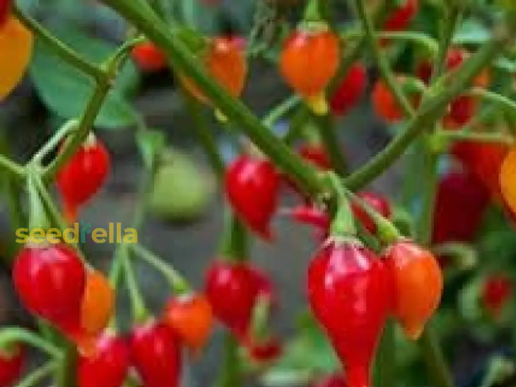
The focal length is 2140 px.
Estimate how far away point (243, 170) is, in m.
0.42
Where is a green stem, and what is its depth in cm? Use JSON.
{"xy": [426, 113], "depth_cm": 33.9}
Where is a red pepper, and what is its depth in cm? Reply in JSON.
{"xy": [350, 304], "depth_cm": 33.5}
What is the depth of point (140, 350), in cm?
43.0
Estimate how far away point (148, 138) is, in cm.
44.4
